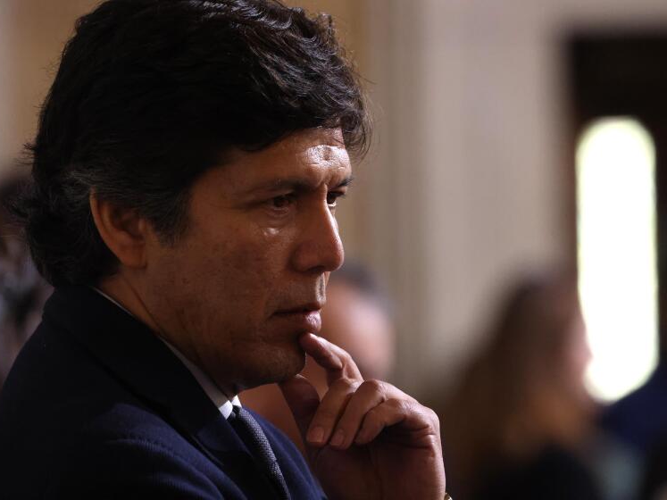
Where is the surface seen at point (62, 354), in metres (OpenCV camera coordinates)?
(-0.39, 0.15, 3.59)

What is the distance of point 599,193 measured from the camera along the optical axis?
54.6ft

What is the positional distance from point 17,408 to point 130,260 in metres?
0.36

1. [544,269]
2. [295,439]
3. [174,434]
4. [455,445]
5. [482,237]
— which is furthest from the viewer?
[482,237]

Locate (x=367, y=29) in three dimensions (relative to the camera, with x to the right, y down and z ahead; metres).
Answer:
(0.22, -1.41, 16.11)

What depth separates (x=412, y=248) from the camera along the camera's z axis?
1602 centimetres

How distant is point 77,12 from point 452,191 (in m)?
2.66

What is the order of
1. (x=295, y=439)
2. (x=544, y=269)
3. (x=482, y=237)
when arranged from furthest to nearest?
(x=482, y=237) → (x=544, y=269) → (x=295, y=439)

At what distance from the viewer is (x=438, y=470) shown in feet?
13.8

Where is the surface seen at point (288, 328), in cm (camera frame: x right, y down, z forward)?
(-7, 12, 379)

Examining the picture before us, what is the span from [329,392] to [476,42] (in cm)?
1227

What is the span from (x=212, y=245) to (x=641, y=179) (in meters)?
13.5

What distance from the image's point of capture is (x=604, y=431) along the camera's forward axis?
1069cm

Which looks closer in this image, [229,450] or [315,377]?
[229,450]

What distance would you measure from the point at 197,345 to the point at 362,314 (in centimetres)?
428

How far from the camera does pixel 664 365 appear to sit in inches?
422

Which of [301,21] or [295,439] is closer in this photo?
[301,21]

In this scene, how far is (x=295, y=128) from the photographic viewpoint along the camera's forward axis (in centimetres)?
369

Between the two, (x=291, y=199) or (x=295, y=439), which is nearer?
(x=291, y=199)

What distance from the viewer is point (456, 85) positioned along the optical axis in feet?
53.2

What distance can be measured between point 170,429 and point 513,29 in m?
13.0

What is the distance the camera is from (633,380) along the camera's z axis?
16.2m

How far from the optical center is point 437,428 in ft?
13.8
